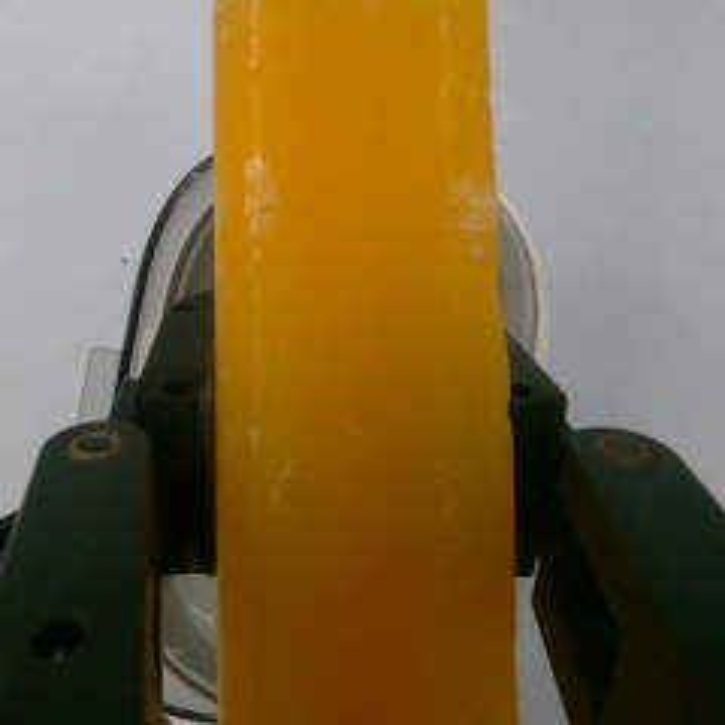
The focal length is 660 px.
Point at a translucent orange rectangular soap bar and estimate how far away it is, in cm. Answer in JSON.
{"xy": [364, 463], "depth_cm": 7.4}
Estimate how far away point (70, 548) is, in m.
0.061
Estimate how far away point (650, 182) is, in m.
0.187
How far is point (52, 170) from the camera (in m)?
0.206
